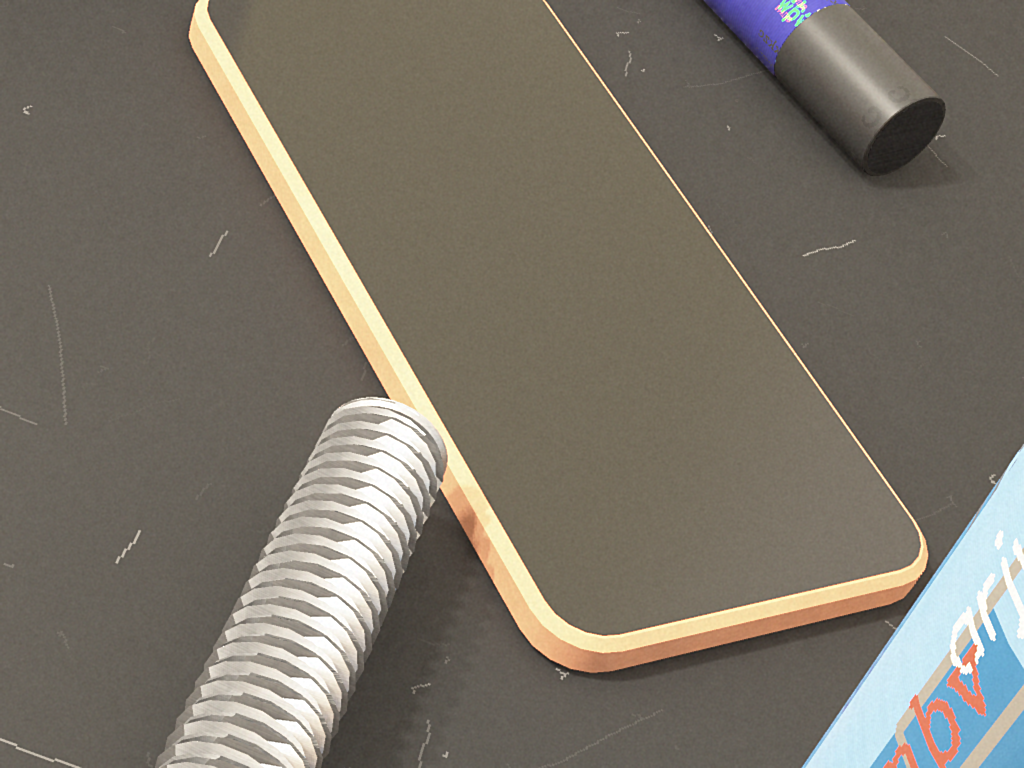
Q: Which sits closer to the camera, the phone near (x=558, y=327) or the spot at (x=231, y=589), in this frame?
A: Going with the spot at (x=231, y=589).
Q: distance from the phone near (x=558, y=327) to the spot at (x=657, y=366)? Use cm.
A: They're about 1.8 cm apart.
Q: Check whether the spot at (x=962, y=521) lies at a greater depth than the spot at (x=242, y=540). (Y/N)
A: Y.
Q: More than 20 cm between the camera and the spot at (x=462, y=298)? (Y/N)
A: Y.
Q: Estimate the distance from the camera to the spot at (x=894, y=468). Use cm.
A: It's roughly 38.9 cm from the lens.
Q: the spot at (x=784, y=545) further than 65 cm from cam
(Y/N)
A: N.
